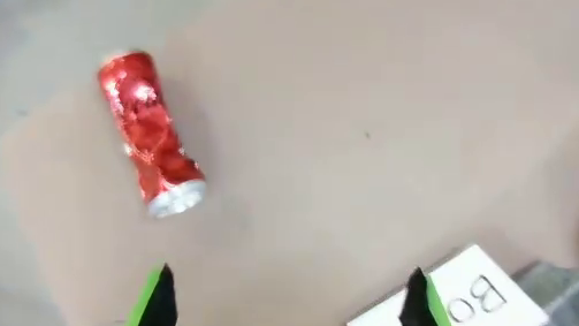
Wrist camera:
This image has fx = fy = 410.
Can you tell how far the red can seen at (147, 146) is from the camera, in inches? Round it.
roughly 12 inches
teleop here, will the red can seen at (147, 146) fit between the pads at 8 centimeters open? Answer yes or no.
yes
